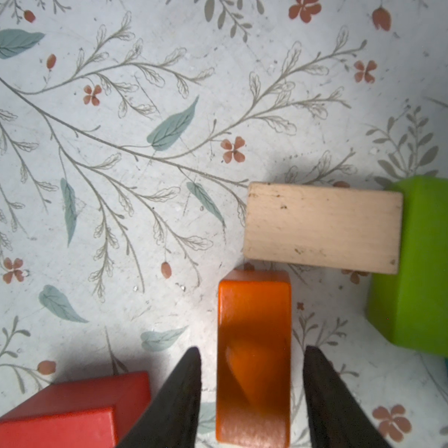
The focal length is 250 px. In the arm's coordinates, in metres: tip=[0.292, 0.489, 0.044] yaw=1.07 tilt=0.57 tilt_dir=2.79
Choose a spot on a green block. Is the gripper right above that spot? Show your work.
Green block: pixel (431, 267)
Going straight down, the gripper lands at: (257, 361)
Offset right in the image ≈ 0.064 m
Offset up in the image ≈ 0.035 m
Image right, in the arm's axes = (cos(yaw), sin(yaw)) = (cos(1.07), sin(1.07)) = (0.480, 0.877)
Image up, in the arm's axes = (-sin(yaw), cos(yaw)) = (-0.877, 0.480)
Move = offset right · image right + offset up · image up = 0.064 · (0.480, 0.877) + 0.035 · (-0.877, 0.480) = (0.000, 0.073) m
Target = tip + move = (0.292, 0.489) + (0.000, 0.073) = (0.292, 0.562) m
Distance to move = √(0.000² + 0.073²) = 0.073 m
Lined up (within 0.02 m)? 0.073 ≥ 0.02, so no
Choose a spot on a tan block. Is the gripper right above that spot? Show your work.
Tan block: pixel (322, 226)
Going straight down, the gripper lands at: (257, 361)
Offset right in the image ≈ 0.025 m
Offset up in the image ≈ 0.049 m
Image right, in the arm's axes = (cos(yaw), sin(yaw)) = (cos(1.07), sin(1.07)) = (0.480, 0.877)
Image up, in the arm's axes = (-sin(yaw), cos(yaw)) = (-0.877, 0.480)
Move = offset right · image right + offset up · image up = 0.025 · (0.480, 0.877) + 0.049 · (-0.877, 0.480) = (-0.031, 0.045) m
Target = tip + move = (0.292, 0.489) + (-0.031, 0.045) = (0.261, 0.534) m
Distance to move = √((-0.031)² + 0.045²) = 0.055 m
Lined up (within 0.02 m)? 0.055 ≥ 0.02, so no
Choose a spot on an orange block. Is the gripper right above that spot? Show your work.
Orange block: pixel (253, 306)
Going straight down, the gripper lands at: (257, 361)
Offset right in the image ≈ -0.002 m
Offset up in the image ≈ 0.020 m
Image right, in the arm's axes = (cos(yaw), sin(yaw)) = (cos(1.07), sin(1.07)) = (0.480, 0.877)
Image up, in the arm's axes = (-sin(yaw), cos(yaw)) = (-0.877, 0.480)
Move = offset right · image right + offset up · image up = -0.002 · (0.480, 0.877) + 0.020 · (-0.877, 0.480) = (-0.018, 0.008) m
Target = tip + move = (0.292, 0.489) + (-0.018, 0.008) = (0.274, 0.497) m
Distance to move = √((-0.018)² + 0.008²) = 0.01970 m
Lined up (within 0.02 m)? 0.01970 < 0.02, so yes
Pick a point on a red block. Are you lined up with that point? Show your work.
Red block: pixel (75, 411)
Going straight down, the gripper lands at: (257, 361)
Offset right in the image ≈ -0.076 m
Offset up in the image ≈ -0.024 m
Image right, in the arm's axes = (cos(yaw), sin(yaw)) = (cos(1.07), sin(1.07)) = (0.480, 0.877)
Image up, in the arm's axes = (-sin(yaw), cos(yaw)) = (-0.877, 0.480)
Move = offset right · image right + offset up · image up = -0.076 · (0.480, 0.877) + (-0.024) · (-0.877, 0.480) = (-0.015, -0.078) m
Target = tip + move = (0.292, 0.489) + (-0.015, -0.078) = (0.277, 0.411) m
Distance to move = √((-0.015)² + (-0.078)²) = 0.079 m
Lined up (within 0.02 m)? 0.079 ≥ 0.02, so no
